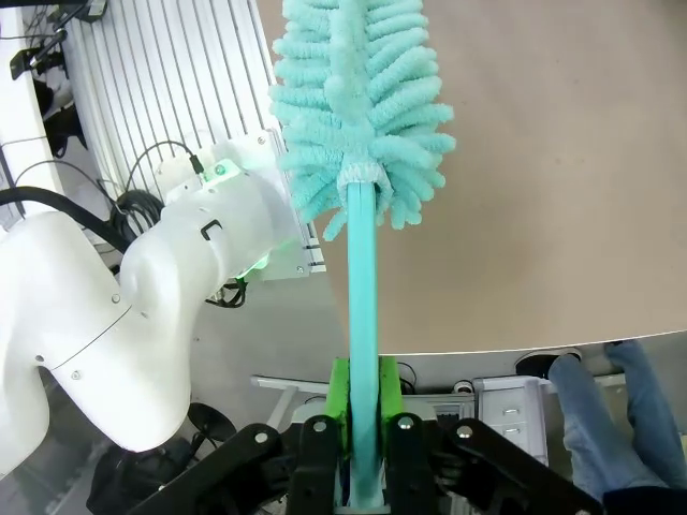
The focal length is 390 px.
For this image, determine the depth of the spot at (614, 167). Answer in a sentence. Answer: The depth is 29.7 centimetres.
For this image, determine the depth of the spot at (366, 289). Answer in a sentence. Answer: The depth is 12.3 centimetres.
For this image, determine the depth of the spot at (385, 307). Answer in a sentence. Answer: The depth is 47.7 centimetres.
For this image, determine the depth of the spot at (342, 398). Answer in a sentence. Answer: The depth is 11.5 centimetres.
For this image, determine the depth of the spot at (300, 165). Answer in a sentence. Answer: The depth is 13.4 centimetres.
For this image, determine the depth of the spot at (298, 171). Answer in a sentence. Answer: The depth is 13.9 centimetres.
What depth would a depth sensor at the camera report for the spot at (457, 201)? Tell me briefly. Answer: Maybe 37.9 centimetres.
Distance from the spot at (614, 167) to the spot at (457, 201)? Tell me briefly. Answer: About 16.7 centimetres, straight-line.
